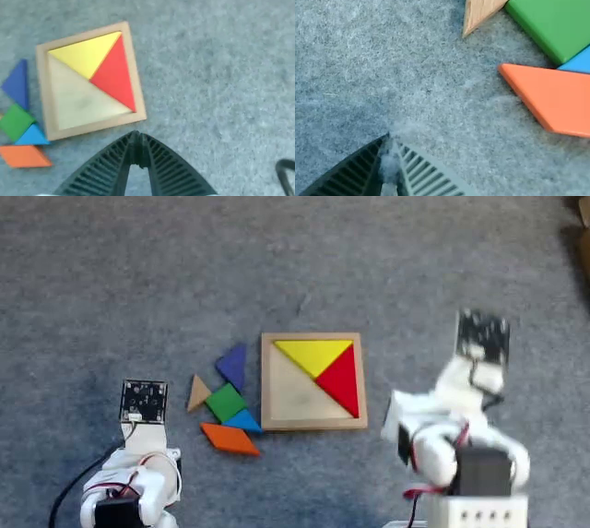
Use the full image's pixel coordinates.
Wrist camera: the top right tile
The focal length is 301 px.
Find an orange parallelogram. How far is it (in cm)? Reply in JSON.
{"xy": [566, 100], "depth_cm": 11.8}
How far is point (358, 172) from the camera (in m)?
0.106
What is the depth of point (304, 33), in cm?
14.3
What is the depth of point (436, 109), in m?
0.133
